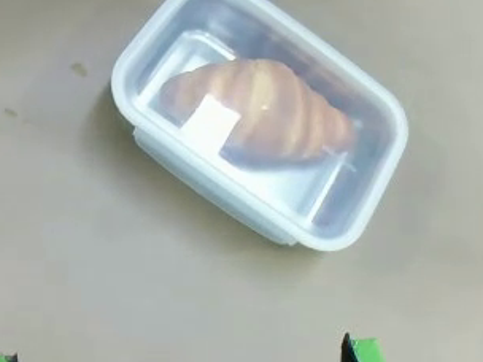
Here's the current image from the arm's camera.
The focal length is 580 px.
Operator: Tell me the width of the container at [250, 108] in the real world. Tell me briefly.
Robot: The true width of the container at [250, 108] is 13.6 centimeters.
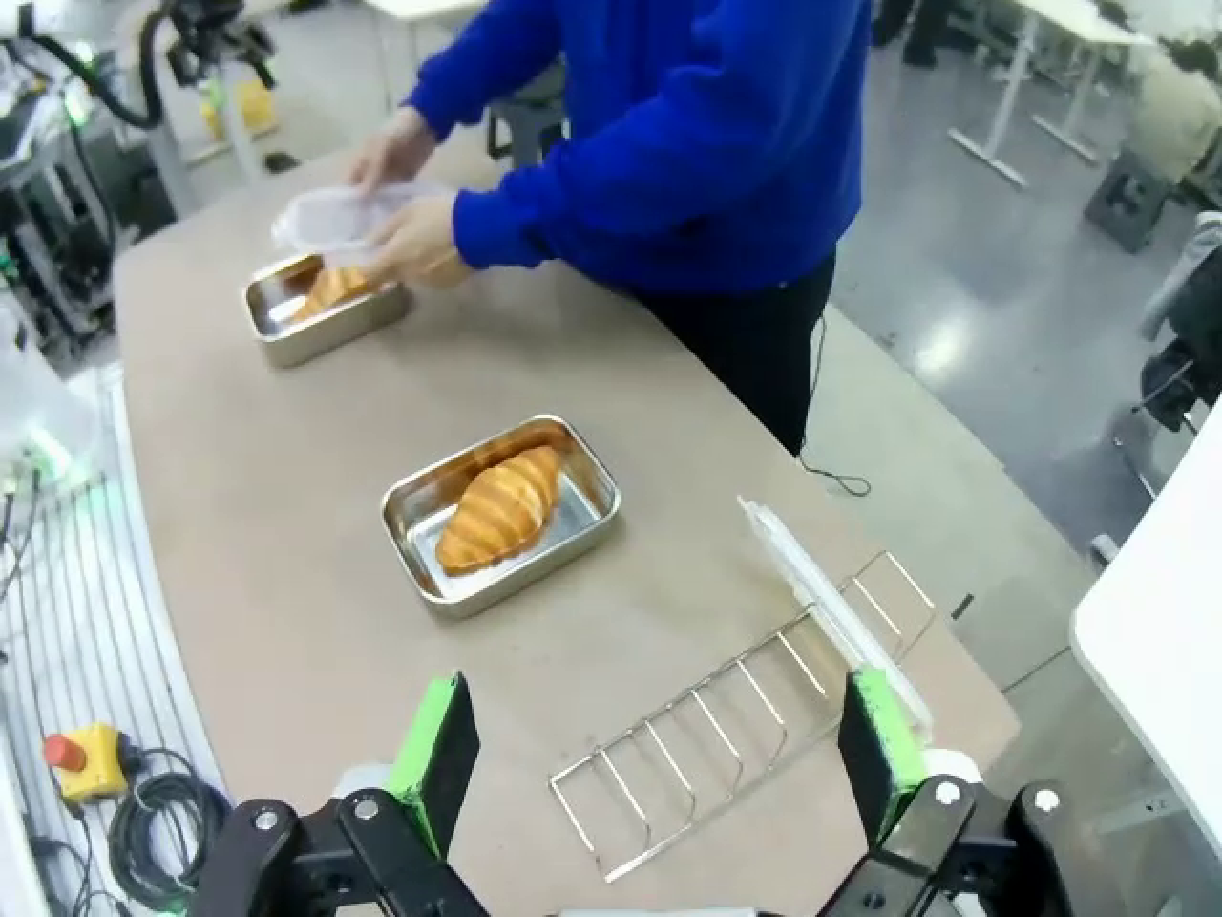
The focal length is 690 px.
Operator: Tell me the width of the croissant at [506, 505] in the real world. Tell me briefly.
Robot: The true width of the croissant at [506, 505] is 7.6 centimeters.
